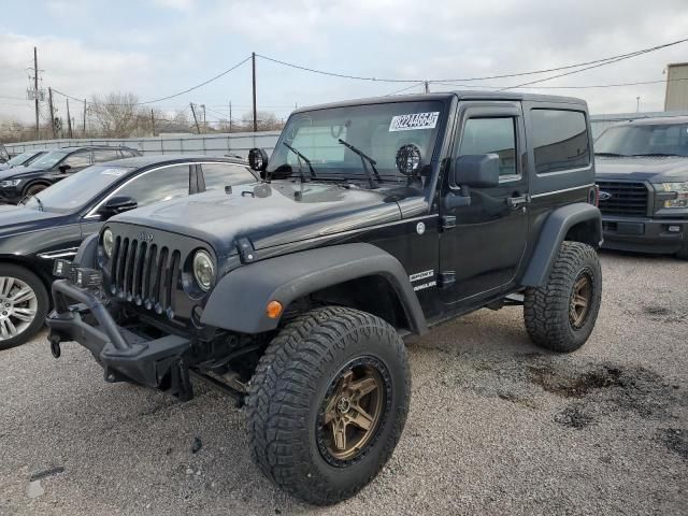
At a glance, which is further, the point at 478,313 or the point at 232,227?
the point at 478,313

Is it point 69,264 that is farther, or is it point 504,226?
point 504,226

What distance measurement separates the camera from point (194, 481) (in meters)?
2.86

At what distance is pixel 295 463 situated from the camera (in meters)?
2.37

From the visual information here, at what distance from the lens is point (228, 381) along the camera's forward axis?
121 inches

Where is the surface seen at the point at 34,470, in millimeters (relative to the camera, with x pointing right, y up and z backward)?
(-1636, -1124, -2967)

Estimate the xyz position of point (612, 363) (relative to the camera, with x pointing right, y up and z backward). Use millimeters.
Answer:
(2017, -796, -4215)

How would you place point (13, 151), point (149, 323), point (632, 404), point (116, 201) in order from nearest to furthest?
1. point (149, 323)
2. point (632, 404)
3. point (116, 201)
4. point (13, 151)

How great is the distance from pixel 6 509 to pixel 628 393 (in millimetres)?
3640

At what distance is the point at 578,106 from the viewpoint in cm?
456

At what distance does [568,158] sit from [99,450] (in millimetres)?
3856

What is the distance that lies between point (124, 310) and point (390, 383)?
1.55m

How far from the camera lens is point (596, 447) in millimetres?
3057

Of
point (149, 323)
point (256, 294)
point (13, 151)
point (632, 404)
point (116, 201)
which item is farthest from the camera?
point (13, 151)

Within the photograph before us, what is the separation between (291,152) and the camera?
4.11 metres

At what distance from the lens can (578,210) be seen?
14.1ft

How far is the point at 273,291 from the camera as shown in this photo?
7.62ft

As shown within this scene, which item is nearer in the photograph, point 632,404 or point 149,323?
point 149,323

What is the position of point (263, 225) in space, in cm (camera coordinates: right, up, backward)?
(-38, 16, -267)

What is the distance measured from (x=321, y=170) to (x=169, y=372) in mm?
1791

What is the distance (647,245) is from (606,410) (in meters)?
4.81

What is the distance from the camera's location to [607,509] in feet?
8.39

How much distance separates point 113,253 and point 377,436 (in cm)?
174
